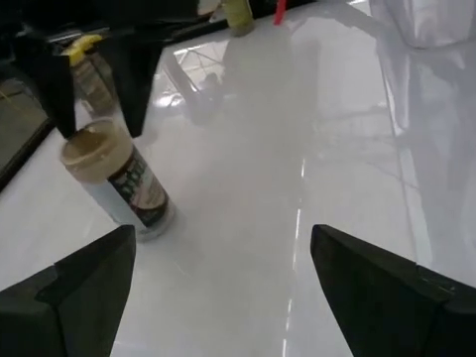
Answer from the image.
The actual length of the tan-lidded jar at (100, 158) is close to twelve centimetres.
The tan-lidded jar at (100, 158) is approximately five centimetres in width.
From the lens, the tan-lidded jar at (100, 158) is about twenty-five centimetres away.
